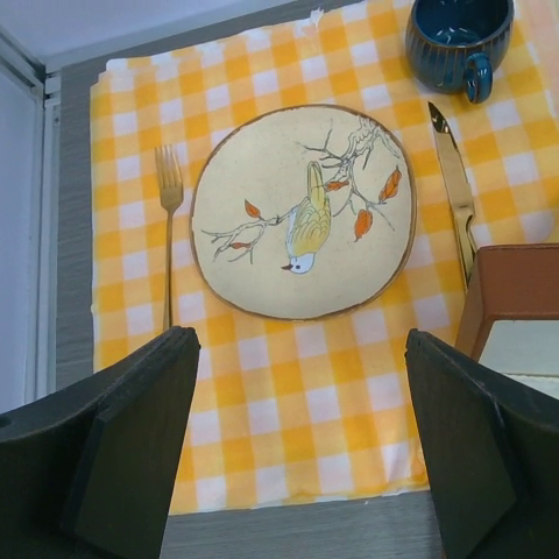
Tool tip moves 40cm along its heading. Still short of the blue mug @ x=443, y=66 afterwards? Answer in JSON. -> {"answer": false}
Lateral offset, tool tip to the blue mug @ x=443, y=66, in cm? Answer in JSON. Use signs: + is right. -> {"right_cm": 11.5}
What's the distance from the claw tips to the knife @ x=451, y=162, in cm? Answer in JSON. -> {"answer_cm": 30.0}
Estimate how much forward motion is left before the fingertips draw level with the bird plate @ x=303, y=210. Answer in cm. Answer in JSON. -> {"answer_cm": 22.3}
